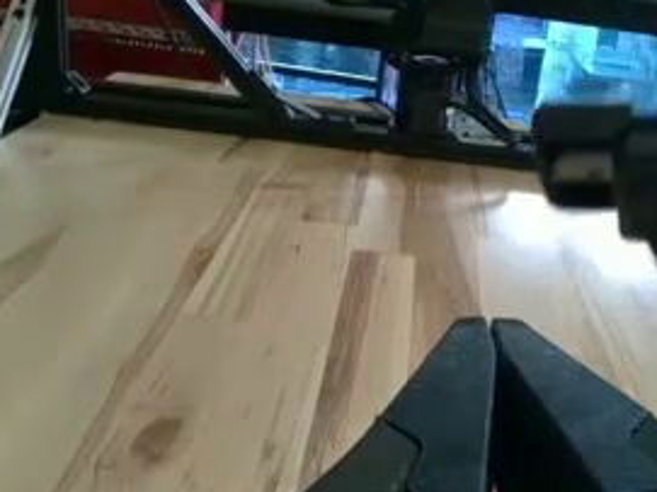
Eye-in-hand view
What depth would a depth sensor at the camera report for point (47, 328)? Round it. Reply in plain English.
0.43 metres, roughly.

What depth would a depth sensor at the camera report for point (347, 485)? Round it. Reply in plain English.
0.06 metres, roughly.

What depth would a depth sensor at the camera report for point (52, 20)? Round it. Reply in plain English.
0.73 metres, roughly.

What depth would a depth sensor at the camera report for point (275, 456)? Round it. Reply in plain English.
0.35 metres, roughly.

